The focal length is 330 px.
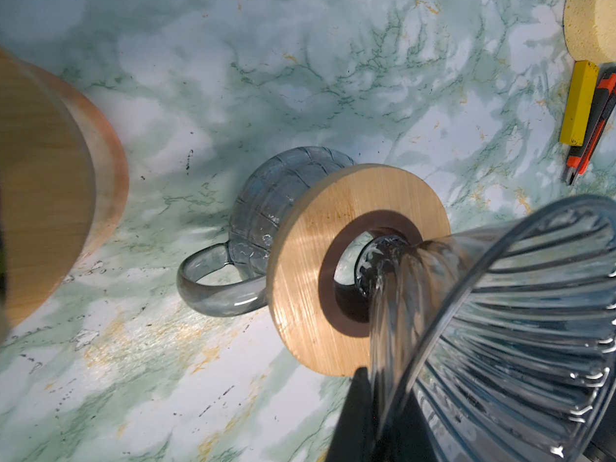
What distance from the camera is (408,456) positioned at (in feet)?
0.217

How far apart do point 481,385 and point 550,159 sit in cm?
33.7

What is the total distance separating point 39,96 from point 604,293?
192mm

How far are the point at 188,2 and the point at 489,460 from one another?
257 mm

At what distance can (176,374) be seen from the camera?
25.8 cm

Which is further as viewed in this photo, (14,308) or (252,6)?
(252,6)

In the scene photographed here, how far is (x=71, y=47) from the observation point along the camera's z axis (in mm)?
191

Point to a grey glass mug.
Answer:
[244,238]

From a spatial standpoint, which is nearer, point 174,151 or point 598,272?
point 598,272

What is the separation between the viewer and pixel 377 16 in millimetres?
233

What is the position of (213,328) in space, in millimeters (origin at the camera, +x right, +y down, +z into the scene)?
(-61, 61, 258)

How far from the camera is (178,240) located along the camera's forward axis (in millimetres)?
233

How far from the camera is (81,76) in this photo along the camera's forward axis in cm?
19.5

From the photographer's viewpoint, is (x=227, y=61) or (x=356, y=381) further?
(x=227, y=61)

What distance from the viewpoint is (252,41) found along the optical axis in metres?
0.213

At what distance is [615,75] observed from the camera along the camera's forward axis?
1.064ft

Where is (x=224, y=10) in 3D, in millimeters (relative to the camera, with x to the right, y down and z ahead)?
(-49, -127, 204)

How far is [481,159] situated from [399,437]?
0.991 ft
